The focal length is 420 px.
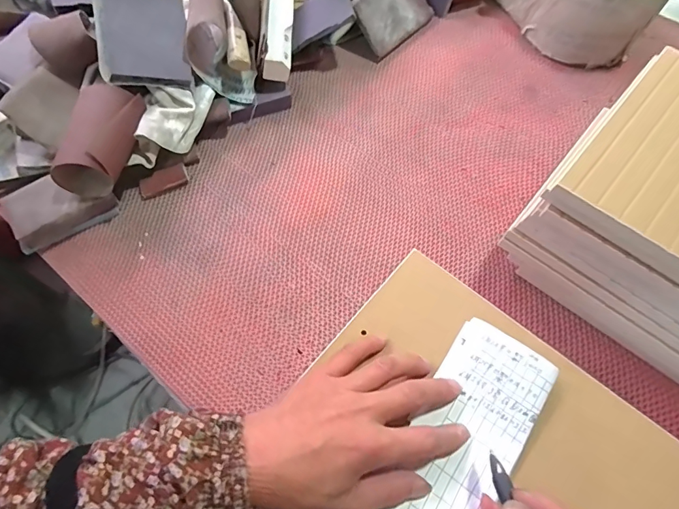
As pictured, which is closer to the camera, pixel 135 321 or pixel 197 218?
pixel 135 321

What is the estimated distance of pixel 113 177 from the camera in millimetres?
457

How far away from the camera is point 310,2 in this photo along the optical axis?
0.595m

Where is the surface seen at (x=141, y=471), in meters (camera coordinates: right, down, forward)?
(-0.128, 0.140, 0.265)

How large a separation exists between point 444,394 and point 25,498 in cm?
28.9

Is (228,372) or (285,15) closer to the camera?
(228,372)

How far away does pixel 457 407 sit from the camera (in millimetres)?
343

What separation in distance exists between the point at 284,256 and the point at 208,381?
167mm

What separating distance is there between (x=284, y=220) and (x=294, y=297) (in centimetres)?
10.9

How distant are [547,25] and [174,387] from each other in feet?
2.221

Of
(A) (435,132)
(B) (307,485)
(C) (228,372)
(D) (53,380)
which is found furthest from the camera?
(D) (53,380)

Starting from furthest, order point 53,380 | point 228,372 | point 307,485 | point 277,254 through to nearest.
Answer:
point 53,380 → point 277,254 → point 228,372 → point 307,485

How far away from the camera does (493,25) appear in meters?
0.673

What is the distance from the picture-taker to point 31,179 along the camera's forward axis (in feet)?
1.541

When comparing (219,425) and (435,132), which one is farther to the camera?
(435,132)

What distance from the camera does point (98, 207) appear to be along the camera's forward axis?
47.4cm

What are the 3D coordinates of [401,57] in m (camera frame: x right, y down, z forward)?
(0.088, -0.291, 0.634)

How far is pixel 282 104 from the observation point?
573 mm

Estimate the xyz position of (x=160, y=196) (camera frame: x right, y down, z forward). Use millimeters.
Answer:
(-228, -74, 514)

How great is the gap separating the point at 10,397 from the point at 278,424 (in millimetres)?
1063

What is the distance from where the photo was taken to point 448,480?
321 mm

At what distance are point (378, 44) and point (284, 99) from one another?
17.0cm

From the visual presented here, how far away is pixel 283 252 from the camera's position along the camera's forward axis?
515 mm
